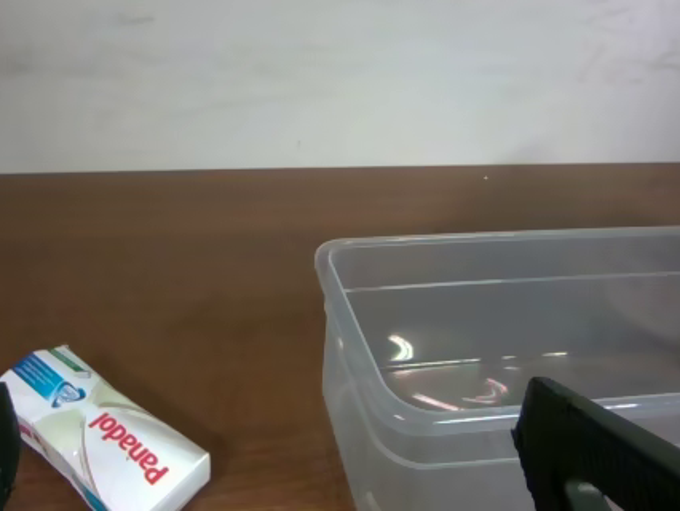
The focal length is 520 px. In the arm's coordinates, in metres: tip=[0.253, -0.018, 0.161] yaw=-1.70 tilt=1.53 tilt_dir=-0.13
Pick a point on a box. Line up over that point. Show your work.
Box: at (106, 446)
Spot straight below the gripper: below the image
Offset right in the image ≈ -0.071 m
Offset up in the image ≈ 0.096 m
Image right, in the arm's axes = (cos(yaw), sin(yaw)) = (cos(-1.70), sin(-1.70)) = (-0.129, -0.992)
Image up, in the arm's axes = (-sin(yaw), cos(yaw)) = (0.992, -0.129)
Move = offset right × image right + offset up × image up = -0.071 × (-0.129, -0.992) + 0.096 × (0.992, -0.129) = (0.104, 0.058) m
Target = tip + move = (0.253, -0.018) + (0.104, 0.058) = (0.357, 0.040) m
Length of the move = √(0.104² + 0.058²) = 0.119 m
Lined up already (within 0.02 m)? 0.119 ≥ 0.02, so no
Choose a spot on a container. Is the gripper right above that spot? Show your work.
Container: at (527, 334)
Spot straight below the gripper: below the image
Offset right in the image ≈ 0.179 m
Offset up in the image ≈ 0.199 m
Image right, in the arm's axes = (cos(yaw), sin(yaw)) = (cos(-1.70), sin(-1.70)) = (-0.129, -0.992)
Image up, in the arm's axes = (-sin(yaw), cos(yaw)) = (0.992, -0.129)
Move = offset right × image right + offset up × image up = 0.179 × (-0.129, -0.992) + 0.199 × (0.992, -0.129) = (0.174, -0.203) m
Target = tip + move = (0.253, -0.018) + (0.174, -0.203) = (0.427, -0.221) m
Length of the move = √(0.174² + (-0.203)²) = 0.267 m
Lined up (within 0.02 m)? 0.267 ≥ 0.02, so no
